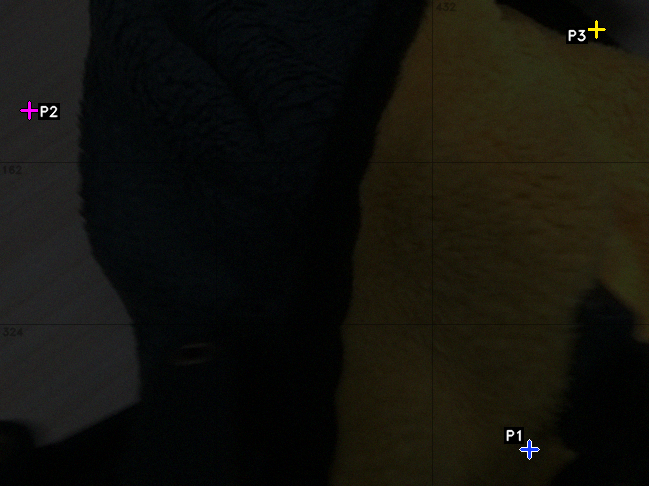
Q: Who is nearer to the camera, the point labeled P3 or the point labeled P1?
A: point labeled P1
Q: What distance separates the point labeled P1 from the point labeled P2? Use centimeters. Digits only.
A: 18.6
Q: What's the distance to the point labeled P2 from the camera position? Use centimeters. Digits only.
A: 17.6
